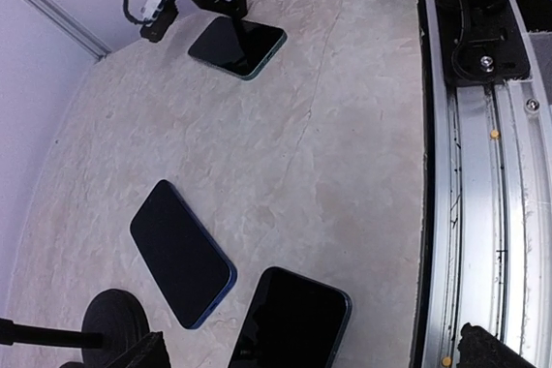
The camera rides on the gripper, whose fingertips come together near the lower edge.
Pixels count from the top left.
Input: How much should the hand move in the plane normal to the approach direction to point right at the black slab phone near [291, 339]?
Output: It's 0.014 m left and 0.100 m down.
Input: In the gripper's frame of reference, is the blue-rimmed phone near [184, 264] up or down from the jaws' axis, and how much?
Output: It's 0.097 m down.
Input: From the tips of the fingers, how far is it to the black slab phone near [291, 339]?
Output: 0.130 m in a straight line.
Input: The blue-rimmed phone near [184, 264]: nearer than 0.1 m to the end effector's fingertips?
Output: no
